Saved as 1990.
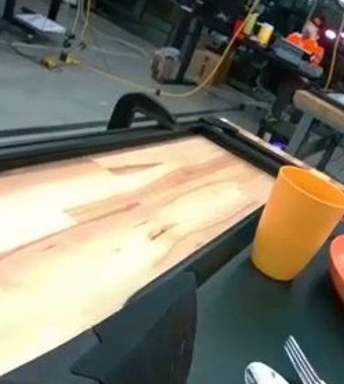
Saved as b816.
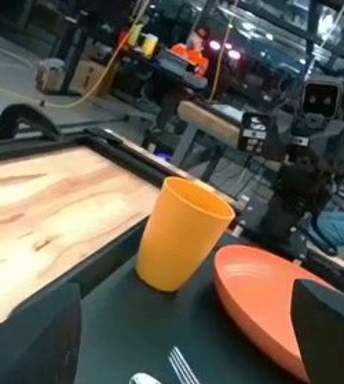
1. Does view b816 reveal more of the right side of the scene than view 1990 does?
yes
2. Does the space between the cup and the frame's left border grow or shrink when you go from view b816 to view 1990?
grow
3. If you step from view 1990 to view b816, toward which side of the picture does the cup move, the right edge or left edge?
left edge
